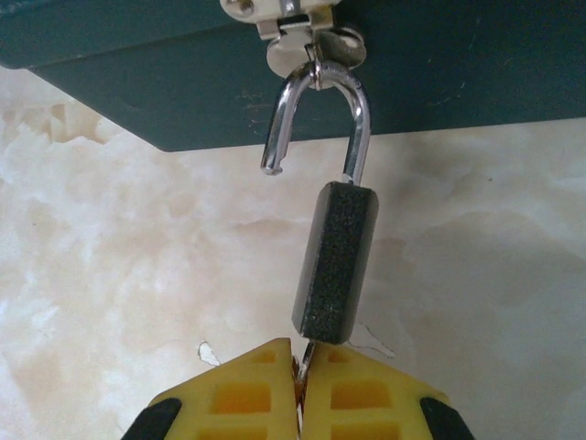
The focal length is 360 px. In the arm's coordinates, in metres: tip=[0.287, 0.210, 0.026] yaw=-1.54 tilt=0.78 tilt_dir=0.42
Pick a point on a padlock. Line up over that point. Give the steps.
Padlock: at (336, 262)
Going straight down, the gripper lands at: (315, 354)
Offset right in the image ≈ 0.019 m
Offset up in the image ≈ 0.019 m
Image right, in the arm's axes = (cos(yaw), sin(yaw)) = (cos(-1.54), sin(-1.54)) = (0.031, -1.000)
Image up, in the arm's axes = (-sin(yaw), cos(yaw)) = (1.000, 0.031)
Move = offset right × image right + offset up × image up = 0.019 × (0.031, -1.000) + 0.019 × (1.000, 0.031) = (0.020, -0.018) m
Target = tip + move = (0.287, 0.210) + (0.020, -0.018) = (0.307, 0.192) m
Length of the move = √(0.020² + (-0.018)²) = 0.027 m
Lined up to begin with (within 0.02 m)? 0.027 ≥ 0.02, so no
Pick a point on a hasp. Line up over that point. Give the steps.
Hasp: at (302, 32)
Going straight down, the gripper lands at: (315, 354)
Offset right in the image ≈ 0.016 m, ignoring height (the point only appears left of the landing spot because of the viewpoint)
Offset up in the image ≈ 0.065 m
Image right, in the arm's axes = (cos(yaw), sin(yaw)) = (cos(-1.54), sin(-1.54)) = (0.031, -1.000)
Image up, in the arm's axes = (-sin(yaw), cos(yaw)) = (1.000, 0.031)
Move = offset right × image right + offset up × image up = 0.016 × (0.031, -1.000) + 0.065 × (1.000, 0.031) = (0.065, -0.014) m
Target = tip + move = (0.287, 0.210) + (0.065, -0.014) = (0.352, 0.196) m
Length of the move = √(0.065² + (-0.014)²) = 0.066 m
Lined up to begin with (within 0.02 m)? 0.066 ≥ 0.02, so no
